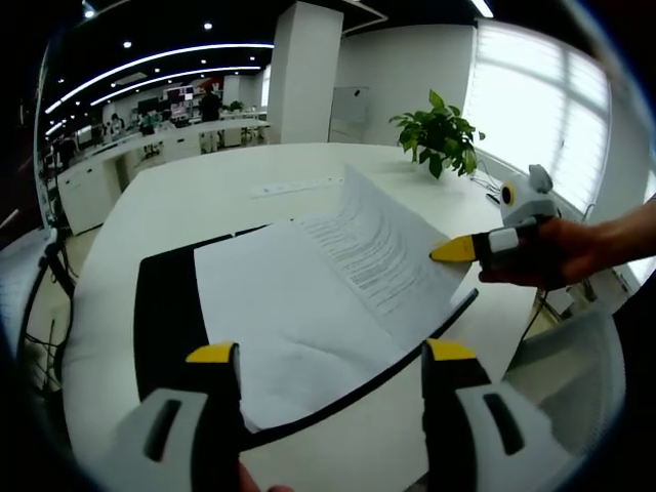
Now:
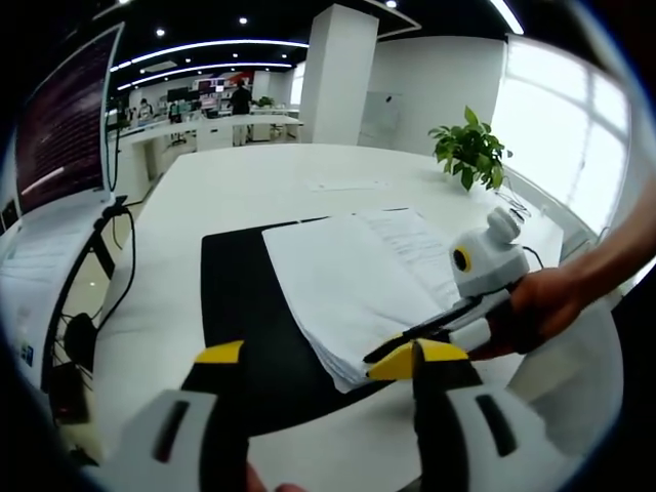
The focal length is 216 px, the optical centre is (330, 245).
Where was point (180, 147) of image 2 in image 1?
[154, 158]
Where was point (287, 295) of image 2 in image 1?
[207, 321]
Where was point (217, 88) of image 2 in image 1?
[186, 96]
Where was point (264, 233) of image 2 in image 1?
[196, 251]
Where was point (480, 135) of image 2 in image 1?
[447, 119]
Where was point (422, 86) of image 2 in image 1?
[391, 77]
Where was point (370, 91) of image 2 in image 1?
[338, 87]
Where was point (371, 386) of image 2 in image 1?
[290, 426]
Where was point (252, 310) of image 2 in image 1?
[175, 337]
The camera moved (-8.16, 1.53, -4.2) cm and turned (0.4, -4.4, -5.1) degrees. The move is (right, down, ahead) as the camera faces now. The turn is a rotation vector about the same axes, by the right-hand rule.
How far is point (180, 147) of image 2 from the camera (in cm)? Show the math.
In image 1: (154, 158)
Lens distortion: too large to triangulate
Estimated depth ≈ 369.0 cm
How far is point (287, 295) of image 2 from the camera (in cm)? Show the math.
In image 1: (207, 321)
Lens distortion: too large to triangulate
Estimated depth ≈ 26.9 cm
